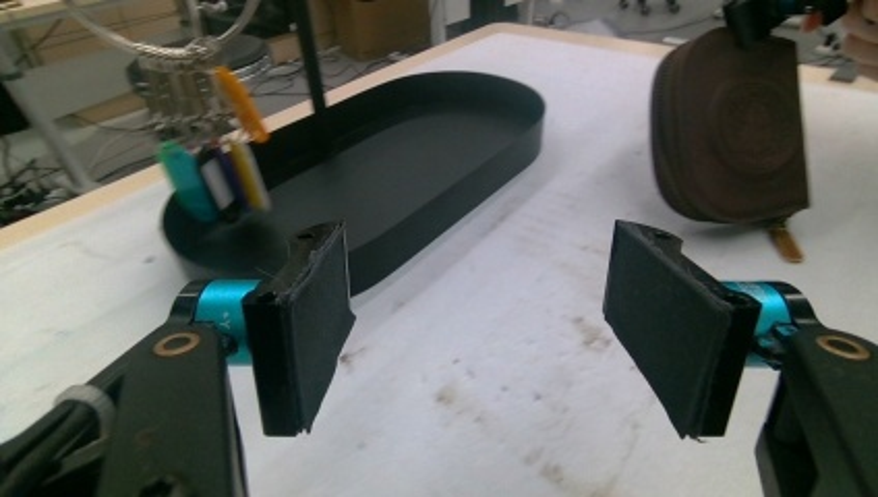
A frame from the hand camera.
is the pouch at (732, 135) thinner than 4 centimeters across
no
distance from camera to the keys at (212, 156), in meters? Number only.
0.255
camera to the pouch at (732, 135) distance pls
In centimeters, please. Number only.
24.5
